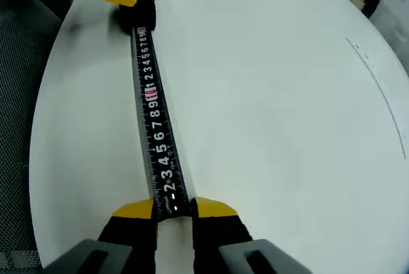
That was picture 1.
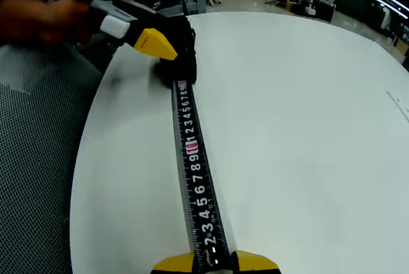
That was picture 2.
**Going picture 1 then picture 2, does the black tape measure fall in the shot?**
Yes

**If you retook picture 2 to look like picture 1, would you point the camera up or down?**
Down

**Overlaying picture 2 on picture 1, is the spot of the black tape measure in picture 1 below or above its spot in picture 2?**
Above

